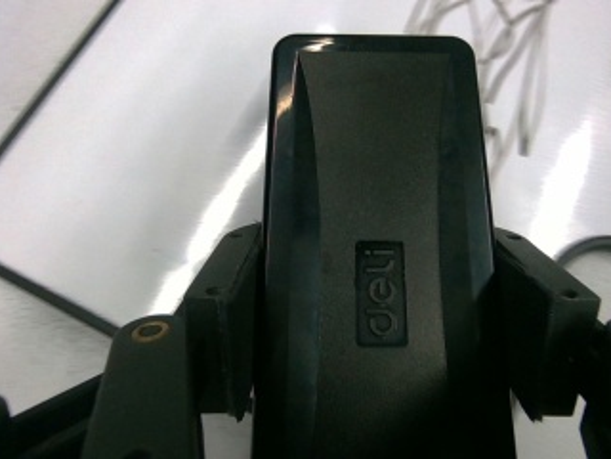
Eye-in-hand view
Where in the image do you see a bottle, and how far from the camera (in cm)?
This photo doesn't show any bottle.
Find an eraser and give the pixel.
(373,259)
